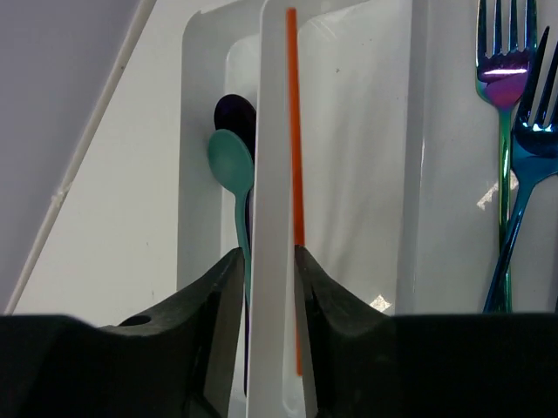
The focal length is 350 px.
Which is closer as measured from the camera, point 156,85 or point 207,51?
point 207,51

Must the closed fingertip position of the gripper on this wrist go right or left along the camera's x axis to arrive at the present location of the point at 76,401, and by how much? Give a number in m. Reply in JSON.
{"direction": "left", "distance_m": 0.016}

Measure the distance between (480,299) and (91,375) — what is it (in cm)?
17.0

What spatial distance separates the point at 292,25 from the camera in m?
0.208

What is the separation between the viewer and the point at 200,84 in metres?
0.236

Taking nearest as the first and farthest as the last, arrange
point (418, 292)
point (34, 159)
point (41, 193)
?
point (418, 292) → point (34, 159) → point (41, 193)

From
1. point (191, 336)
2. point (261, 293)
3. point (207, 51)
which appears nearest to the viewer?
point (191, 336)

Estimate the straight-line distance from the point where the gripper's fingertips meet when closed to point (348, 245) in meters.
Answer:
0.066

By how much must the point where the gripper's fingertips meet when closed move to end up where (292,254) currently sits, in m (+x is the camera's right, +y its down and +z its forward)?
(0.013, 0.008, 0.071)

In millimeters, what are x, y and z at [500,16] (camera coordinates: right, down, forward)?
(99, -88, 153)

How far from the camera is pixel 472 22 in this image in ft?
0.537

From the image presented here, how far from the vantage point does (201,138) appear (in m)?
0.239

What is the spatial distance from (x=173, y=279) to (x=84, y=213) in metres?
0.166

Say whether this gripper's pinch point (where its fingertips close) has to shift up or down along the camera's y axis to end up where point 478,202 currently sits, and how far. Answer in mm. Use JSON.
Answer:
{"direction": "up", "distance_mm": 24}

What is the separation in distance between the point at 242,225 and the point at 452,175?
0.429 feet

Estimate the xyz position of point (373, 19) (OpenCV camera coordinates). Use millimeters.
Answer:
(52, -107, 191)

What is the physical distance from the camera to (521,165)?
149 mm

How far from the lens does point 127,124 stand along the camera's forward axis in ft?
1.103

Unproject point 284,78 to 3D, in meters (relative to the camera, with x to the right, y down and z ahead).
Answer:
(0.002, -0.081, 0.209)

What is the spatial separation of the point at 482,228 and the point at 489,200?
13 millimetres

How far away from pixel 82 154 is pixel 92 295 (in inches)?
6.31

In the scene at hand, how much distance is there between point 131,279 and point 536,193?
1.048 ft

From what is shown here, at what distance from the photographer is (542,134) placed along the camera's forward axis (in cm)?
14.3

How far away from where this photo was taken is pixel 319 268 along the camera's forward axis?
0.117m

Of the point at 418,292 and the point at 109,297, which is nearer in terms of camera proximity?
the point at 418,292

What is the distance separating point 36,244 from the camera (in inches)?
18.33

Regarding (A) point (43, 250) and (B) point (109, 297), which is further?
(A) point (43, 250)
